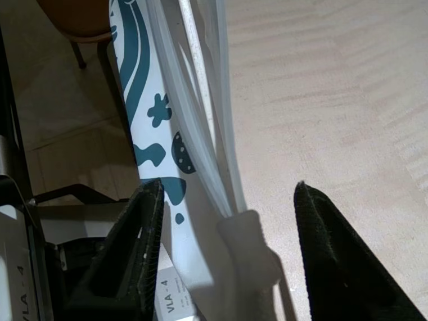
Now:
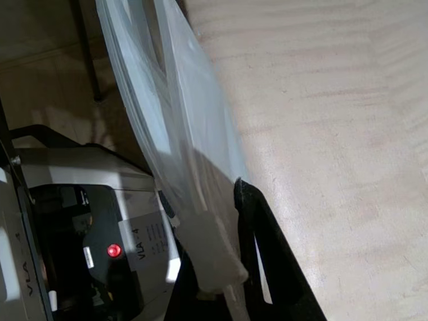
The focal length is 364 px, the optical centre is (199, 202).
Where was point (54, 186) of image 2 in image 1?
[89, 240]
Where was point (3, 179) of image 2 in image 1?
[14, 216]
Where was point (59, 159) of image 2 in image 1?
[95, 215]
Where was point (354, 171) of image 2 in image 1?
[325, 172]
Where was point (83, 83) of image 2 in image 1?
[125, 148]
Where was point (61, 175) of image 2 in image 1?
[94, 229]
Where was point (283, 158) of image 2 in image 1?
[246, 163]
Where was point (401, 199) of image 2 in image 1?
[384, 199]
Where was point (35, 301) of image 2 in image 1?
out of view
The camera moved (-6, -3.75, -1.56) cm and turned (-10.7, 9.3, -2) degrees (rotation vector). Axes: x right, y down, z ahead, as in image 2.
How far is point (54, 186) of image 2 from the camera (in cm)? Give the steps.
In image 1: (89, 240)
Lens distortion: small
Without the rotation = (89, 240) rotated by (10.7, -9.3, 2) degrees = (20, 167)
Parallax in x = 20 − 54 = -34 px
Pixels from centre = 20 − 199 = -179 px
Depth = (focal length × move right − pixels from centre × move ahead) / parallax = (364 × (-6) − (-179) × (-1.56)) / (-34) = (-2184 − 279.24) / (-34) = -2463.24 / (-34) = 72.4 cm
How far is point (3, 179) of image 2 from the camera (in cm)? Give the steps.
In image 1: (14, 216)
Lens distortion: small
Without the rotation = (14, 216) rotated by (10.7, -9.3, 2) degrees = (-70, 137)
Parallax in x = -70 − 3 = -73 px
Pixels from centre = -70 − 199 = -269 px
Depth = (focal length × move right − pixels from centre × move ahead) / parallax = (364 × (-6) − (-269) × (-1.56)) / (-73) = (-2184 − 419.64) / (-73) = -2603.64 / (-73) = 35.7 cm
